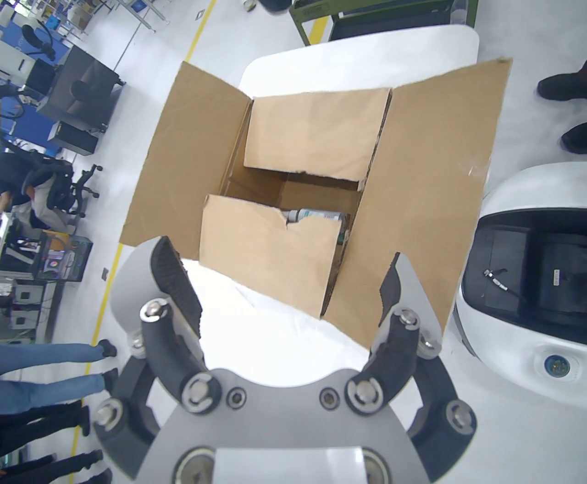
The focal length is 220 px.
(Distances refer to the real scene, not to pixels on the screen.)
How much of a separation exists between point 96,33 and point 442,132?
6985 millimetres

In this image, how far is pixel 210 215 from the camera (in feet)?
1.171

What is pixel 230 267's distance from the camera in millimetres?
337

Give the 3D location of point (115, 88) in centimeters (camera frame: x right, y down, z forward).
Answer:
(-264.7, -245.3, 319.9)

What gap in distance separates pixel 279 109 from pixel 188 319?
0.361 m

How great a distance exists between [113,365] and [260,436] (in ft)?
8.383

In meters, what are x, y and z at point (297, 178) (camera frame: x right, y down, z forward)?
(0.029, -0.151, 0.492)

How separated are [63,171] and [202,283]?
3249mm

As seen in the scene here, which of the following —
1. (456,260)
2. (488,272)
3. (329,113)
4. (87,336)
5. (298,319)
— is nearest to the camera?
(456,260)

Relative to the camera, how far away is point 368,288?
22.2 cm

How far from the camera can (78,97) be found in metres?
2.589

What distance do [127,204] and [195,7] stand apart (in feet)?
8.608

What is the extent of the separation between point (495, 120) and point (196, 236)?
395 millimetres

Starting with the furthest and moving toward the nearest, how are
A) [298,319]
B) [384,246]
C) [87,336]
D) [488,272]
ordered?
[87,336] → [488,272] → [298,319] → [384,246]

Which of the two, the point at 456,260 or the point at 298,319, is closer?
the point at 456,260

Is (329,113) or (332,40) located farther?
(332,40)

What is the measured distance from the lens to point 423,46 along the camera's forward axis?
409mm

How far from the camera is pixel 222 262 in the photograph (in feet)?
1.131

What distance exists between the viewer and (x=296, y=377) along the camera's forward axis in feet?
1.397

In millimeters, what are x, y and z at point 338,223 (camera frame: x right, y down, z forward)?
(59, -23, 240)

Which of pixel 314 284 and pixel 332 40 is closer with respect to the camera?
pixel 314 284

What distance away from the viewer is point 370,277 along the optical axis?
22.3 cm

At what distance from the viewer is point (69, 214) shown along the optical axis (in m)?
2.868
